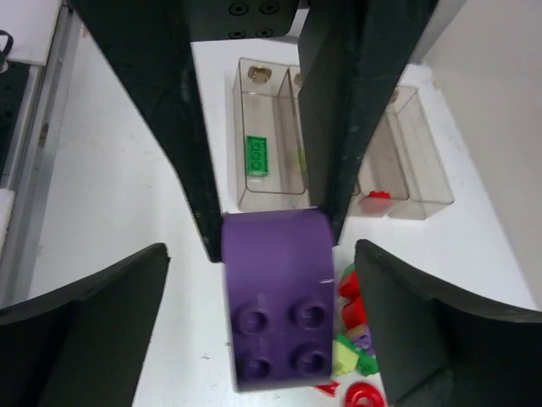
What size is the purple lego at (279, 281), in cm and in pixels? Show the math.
True size ≈ 5.6 cm
Edges: (274, 211), (288, 385)
Apparent size = √((288 - 274)² + (385 - 211)²) = 175 px
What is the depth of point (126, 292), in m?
0.108
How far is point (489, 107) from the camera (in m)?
0.599
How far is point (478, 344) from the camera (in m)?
0.060
